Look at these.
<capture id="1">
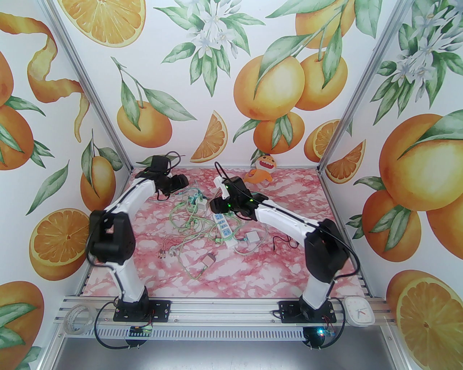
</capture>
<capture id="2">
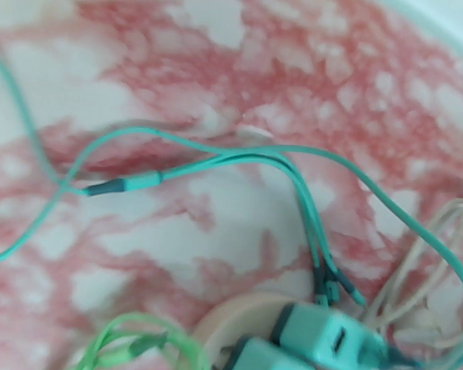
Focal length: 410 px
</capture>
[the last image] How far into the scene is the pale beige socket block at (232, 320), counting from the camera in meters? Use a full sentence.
The photo places the pale beige socket block at (232, 320) at a depth of 0.206 m.

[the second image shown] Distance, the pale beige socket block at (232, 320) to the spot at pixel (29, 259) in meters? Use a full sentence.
A straight line from the pale beige socket block at (232, 320) to the spot at pixel (29, 259) would be 0.116 m long.

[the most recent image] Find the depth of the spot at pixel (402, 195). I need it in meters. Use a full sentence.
The spot at pixel (402, 195) appears at a camera distance of 0.287 m.

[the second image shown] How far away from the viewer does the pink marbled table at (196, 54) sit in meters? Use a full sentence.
The pink marbled table at (196, 54) is at a depth of 0.243 m.

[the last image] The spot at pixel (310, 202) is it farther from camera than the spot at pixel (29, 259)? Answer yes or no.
yes

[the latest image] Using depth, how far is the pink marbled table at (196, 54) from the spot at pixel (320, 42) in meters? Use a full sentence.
distance from the pink marbled table at (196, 54) to the spot at pixel (320, 42) is roughly 0.093 m

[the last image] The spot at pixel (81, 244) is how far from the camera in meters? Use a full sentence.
The camera is separated from the spot at pixel (81, 244) by 0.209 m.

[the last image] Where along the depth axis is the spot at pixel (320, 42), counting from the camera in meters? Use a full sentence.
The camera is separated from the spot at pixel (320, 42) by 0.275 m.

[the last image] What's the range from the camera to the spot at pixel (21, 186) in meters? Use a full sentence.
Seen from the camera, the spot at pixel (21, 186) lies at a depth of 0.200 m.

